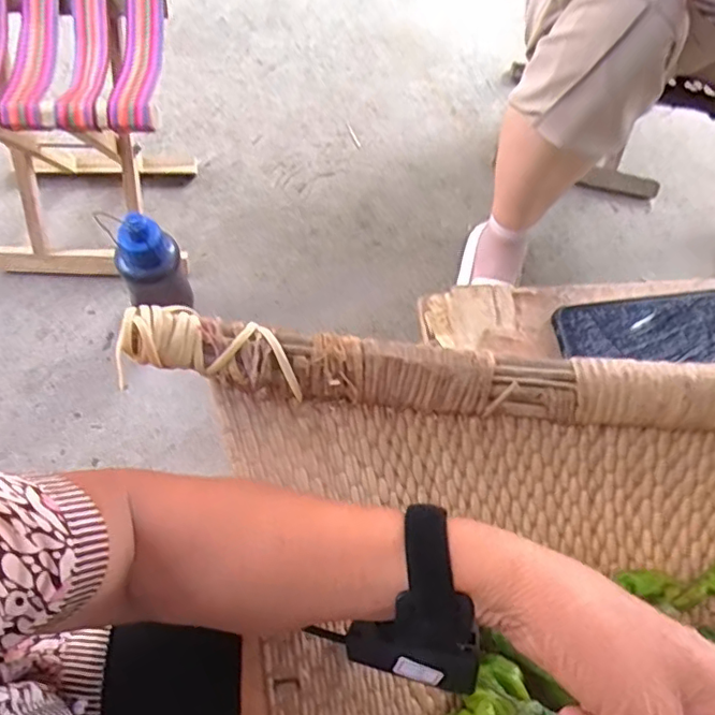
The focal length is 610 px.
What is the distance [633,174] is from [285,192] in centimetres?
60.9

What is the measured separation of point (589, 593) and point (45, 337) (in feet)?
2.729

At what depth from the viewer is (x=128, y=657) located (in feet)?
1.938

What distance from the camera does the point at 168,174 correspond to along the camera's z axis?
3.175 ft

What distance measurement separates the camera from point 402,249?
102.8cm

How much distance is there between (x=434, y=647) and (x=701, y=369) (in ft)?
0.746

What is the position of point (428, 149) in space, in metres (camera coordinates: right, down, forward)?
(0.122, -0.364, 1.125)

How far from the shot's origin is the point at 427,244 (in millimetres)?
1037

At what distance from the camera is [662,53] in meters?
0.669

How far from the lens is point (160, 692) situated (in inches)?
23.42

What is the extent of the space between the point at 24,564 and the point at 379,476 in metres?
0.213

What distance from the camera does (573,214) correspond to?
112.1 cm

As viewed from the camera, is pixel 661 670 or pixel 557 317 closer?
pixel 661 670

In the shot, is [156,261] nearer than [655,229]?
Yes

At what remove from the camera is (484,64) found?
3.989 ft

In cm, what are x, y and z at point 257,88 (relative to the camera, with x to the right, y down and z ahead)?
(-18.1, -47.3, 110.8)

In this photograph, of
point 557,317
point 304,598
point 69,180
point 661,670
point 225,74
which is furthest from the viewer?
point 225,74

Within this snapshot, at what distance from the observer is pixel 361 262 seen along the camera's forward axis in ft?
3.323

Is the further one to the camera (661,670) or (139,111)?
(139,111)

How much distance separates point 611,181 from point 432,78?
0.375 metres

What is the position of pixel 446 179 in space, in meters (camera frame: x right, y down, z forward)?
(0.150, -0.306, 1.104)

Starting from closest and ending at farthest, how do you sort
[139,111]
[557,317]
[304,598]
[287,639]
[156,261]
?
[304,598], [287,639], [557,317], [139,111], [156,261]

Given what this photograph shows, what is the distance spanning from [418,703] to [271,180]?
86.1 cm
